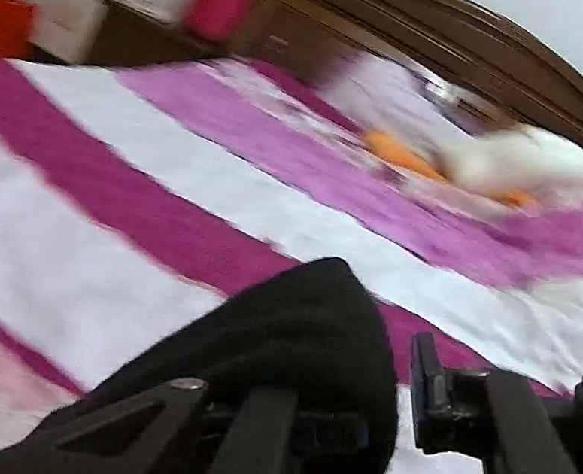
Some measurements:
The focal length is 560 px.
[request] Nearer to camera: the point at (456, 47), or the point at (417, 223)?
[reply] The point at (417, 223).
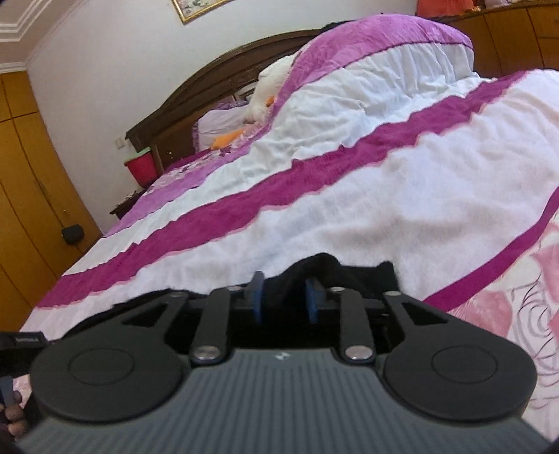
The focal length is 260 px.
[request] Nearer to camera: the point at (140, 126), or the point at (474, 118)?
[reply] The point at (474, 118).
